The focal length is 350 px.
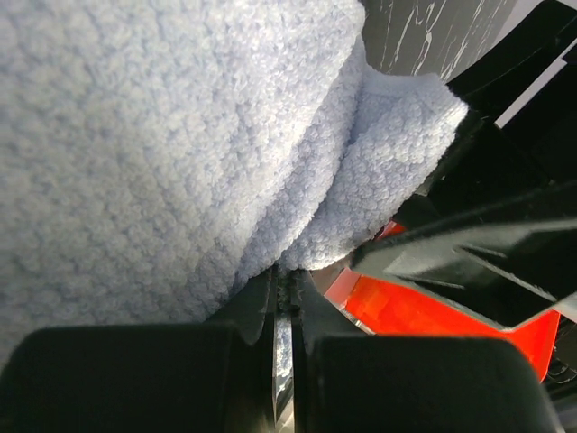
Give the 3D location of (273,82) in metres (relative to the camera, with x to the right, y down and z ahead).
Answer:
(-0.004, -0.035, 0.089)

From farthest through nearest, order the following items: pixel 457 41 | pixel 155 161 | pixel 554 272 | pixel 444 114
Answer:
1. pixel 457 41
2. pixel 554 272
3. pixel 444 114
4. pixel 155 161

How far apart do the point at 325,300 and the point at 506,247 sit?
0.254 feet

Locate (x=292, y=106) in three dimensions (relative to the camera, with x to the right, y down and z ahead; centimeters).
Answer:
(0.1, -3.1, 9.8)

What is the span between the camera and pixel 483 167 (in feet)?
0.516

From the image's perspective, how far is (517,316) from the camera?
0.142 metres

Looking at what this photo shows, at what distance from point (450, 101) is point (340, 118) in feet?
0.107

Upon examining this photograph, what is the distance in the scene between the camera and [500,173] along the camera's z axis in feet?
0.499

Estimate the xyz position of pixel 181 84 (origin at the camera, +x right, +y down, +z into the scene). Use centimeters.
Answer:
(-2.1, -2.7, 6.9)

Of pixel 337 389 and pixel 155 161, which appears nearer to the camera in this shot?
pixel 337 389

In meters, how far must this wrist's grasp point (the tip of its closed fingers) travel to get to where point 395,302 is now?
0.506

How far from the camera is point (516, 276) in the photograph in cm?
13.0

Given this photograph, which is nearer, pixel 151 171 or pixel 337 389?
pixel 337 389

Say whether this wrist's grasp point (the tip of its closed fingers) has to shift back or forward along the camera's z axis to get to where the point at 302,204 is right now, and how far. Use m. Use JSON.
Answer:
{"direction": "back", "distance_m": 0.035}

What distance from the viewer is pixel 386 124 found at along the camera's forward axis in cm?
10.9

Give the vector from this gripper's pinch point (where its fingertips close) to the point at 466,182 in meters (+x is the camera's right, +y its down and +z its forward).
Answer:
(0.083, -0.036, 0.012)

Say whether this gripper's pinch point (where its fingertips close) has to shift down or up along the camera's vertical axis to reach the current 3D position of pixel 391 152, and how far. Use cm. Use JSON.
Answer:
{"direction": "up", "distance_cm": 4.1}

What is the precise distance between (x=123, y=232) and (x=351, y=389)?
6.1 cm

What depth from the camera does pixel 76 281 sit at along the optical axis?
0.071 meters

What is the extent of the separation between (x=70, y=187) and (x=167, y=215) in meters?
0.022

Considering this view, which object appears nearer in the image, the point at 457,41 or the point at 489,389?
the point at 489,389

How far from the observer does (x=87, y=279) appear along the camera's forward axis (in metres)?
0.073

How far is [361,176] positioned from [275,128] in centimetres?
3.5

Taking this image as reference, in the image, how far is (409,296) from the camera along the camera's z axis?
598mm

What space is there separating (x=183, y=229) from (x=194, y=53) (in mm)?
40

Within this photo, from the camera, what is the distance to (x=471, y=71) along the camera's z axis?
15.3cm

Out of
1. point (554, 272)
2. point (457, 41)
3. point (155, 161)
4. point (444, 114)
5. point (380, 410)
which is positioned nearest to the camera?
point (380, 410)
